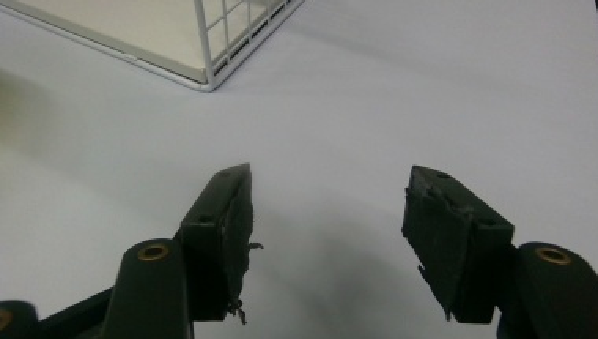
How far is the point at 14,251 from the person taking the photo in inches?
5.60

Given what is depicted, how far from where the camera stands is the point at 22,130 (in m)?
0.180

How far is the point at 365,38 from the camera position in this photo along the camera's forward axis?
248 millimetres

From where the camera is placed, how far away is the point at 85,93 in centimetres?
19.9

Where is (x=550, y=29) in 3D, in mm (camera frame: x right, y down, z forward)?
(198, -110, 272)

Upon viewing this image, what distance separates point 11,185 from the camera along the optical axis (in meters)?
0.161

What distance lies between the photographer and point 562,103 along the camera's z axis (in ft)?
0.721

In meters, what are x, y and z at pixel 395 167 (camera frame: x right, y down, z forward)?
(0.051, -0.001, 0.181)

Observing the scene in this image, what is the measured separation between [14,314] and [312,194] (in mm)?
127

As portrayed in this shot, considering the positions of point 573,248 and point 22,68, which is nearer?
point 573,248

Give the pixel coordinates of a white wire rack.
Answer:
(208, 46)

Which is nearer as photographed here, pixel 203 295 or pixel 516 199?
pixel 203 295

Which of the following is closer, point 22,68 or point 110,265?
point 110,265

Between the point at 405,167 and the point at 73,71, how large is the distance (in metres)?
0.206

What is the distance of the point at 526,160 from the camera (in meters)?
0.190

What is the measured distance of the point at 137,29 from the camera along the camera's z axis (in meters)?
0.213

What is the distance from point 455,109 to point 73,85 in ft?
0.756

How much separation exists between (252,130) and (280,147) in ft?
0.065
